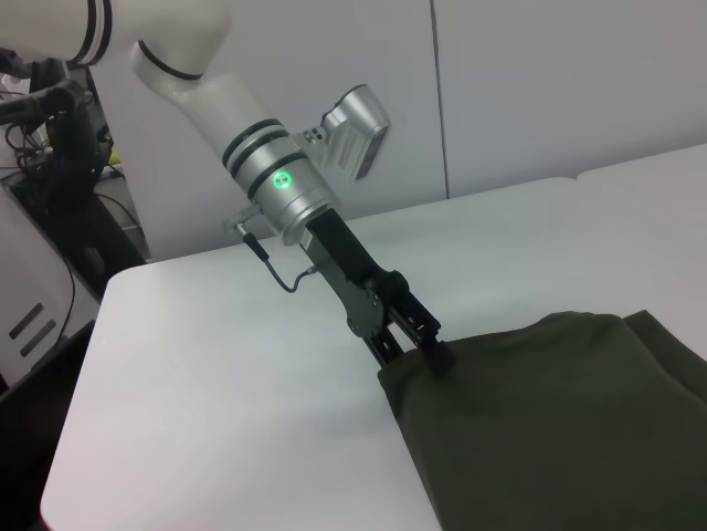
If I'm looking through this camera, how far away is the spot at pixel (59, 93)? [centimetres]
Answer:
148 centimetres
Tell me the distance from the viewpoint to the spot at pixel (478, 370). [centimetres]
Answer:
53 centimetres
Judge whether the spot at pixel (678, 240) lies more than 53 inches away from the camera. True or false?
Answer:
false
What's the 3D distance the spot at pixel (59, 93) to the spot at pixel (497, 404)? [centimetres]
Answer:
134 centimetres
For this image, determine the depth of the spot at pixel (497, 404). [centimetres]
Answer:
49 centimetres
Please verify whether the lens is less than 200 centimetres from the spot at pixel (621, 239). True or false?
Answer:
true
